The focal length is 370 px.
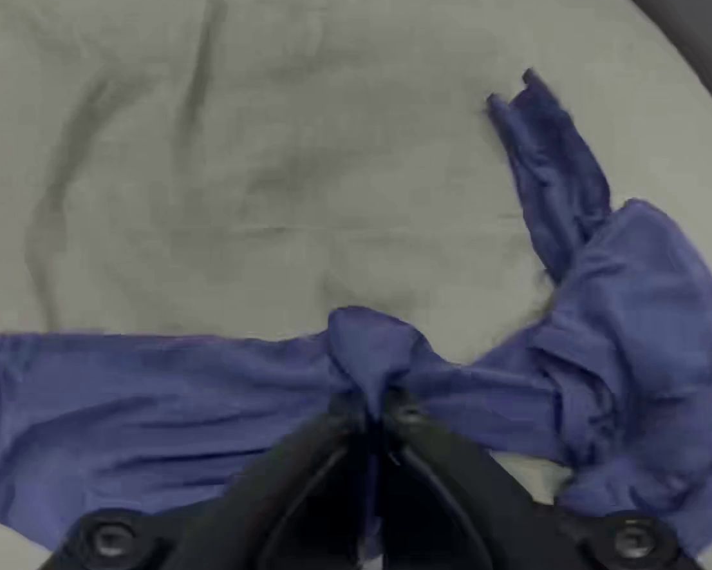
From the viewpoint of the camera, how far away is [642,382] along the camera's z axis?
0.440ft

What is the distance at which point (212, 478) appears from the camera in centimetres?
13.2

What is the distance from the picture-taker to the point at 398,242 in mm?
192

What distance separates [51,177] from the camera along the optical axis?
157mm

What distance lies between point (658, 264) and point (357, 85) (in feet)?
0.715

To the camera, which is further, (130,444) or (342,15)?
(342,15)

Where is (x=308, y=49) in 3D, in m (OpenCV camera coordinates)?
(-0.037, -0.172, 0.230)

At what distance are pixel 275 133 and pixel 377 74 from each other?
0.097m

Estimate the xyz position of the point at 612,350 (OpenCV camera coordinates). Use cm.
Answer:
(11.8, 3.4, 14.3)

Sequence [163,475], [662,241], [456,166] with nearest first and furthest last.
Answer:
[163,475], [662,241], [456,166]

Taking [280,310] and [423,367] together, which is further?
[280,310]

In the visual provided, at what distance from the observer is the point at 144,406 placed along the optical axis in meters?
0.129

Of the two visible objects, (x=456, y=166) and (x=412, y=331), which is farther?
(x=456, y=166)

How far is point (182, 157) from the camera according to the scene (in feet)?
0.591

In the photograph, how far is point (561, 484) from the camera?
0.144 metres

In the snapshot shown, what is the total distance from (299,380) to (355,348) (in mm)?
24

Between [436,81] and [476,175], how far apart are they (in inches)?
3.56

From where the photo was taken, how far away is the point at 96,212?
0.521ft

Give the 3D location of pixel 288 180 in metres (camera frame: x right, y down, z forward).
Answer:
(-0.037, -0.056, 0.190)

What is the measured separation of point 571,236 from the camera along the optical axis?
198 mm

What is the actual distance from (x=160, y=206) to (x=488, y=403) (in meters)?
0.179

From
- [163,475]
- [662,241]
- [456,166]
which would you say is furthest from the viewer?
[456,166]

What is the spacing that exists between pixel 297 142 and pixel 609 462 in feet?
0.792
